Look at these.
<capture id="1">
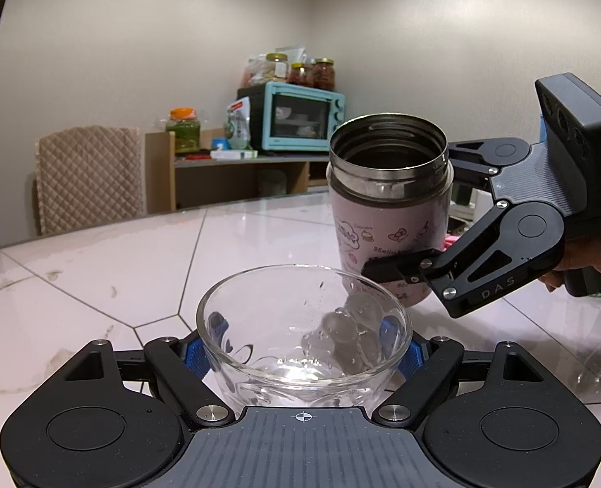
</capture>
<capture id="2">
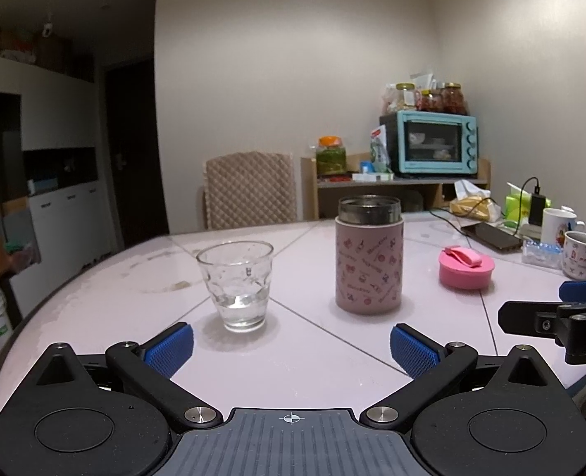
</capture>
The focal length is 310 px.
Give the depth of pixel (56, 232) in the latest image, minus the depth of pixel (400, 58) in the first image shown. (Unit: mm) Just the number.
803

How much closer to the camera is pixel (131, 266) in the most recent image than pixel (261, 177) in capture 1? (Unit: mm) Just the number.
807

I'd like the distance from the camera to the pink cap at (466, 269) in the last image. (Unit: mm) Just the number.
375

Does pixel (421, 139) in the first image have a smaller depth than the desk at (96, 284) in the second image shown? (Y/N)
Y

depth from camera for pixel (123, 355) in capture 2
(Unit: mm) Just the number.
83

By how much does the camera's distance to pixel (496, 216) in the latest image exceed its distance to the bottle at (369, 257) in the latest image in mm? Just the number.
380

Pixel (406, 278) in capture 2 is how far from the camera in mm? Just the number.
446

